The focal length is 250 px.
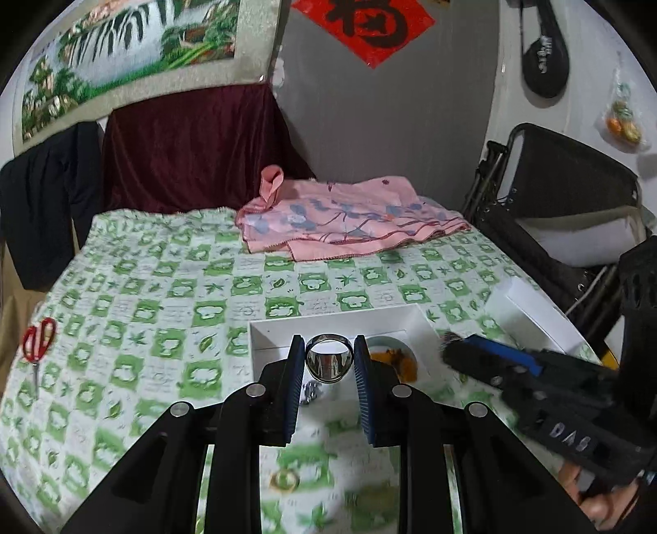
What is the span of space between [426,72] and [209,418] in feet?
3.035

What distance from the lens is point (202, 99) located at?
14.67 inches

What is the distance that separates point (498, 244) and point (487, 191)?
0.194 metres

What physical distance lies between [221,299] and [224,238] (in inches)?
5.98

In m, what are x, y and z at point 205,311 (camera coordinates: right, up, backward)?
(-0.153, -0.039, -0.284)

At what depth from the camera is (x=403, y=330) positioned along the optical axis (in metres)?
0.294

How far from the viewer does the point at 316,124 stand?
634 millimetres

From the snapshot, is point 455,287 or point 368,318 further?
point 455,287

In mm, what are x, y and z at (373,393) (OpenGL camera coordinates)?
(15, -39, -80)

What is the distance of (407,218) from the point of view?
1.703 ft

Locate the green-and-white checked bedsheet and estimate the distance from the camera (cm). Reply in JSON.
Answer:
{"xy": [164, 287], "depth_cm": 30.5}

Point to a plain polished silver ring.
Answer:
(328, 362)

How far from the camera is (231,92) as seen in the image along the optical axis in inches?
14.99

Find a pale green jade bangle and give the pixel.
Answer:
(390, 343)

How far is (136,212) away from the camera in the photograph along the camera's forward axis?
444 millimetres

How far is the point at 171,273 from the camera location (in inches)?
13.02

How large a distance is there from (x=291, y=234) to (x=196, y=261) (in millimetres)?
163

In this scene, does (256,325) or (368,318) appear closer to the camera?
(256,325)

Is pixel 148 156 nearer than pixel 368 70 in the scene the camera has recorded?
Yes

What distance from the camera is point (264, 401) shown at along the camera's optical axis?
0.246ft
